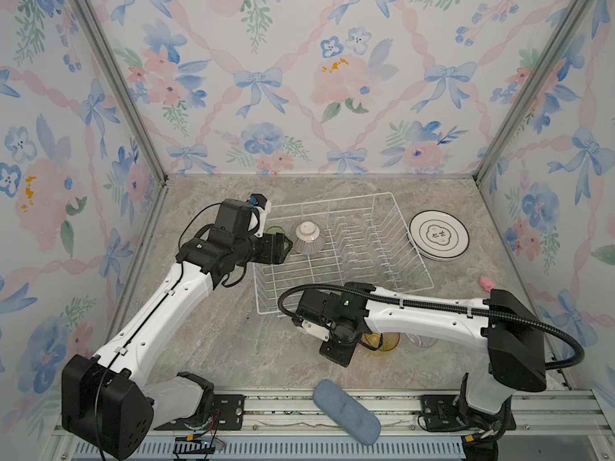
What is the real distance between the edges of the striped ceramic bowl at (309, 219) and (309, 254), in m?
0.104
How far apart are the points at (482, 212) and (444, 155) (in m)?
0.237
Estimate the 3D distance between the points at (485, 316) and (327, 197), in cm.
76.5
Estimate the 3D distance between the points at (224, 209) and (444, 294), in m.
0.684
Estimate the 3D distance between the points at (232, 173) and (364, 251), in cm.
57.6
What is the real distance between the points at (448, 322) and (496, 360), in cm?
7.0
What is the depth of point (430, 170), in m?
1.256
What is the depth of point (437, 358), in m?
0.835
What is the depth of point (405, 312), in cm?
51.3
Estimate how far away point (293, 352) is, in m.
0.843
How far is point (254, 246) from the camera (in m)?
0.676
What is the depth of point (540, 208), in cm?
96.1
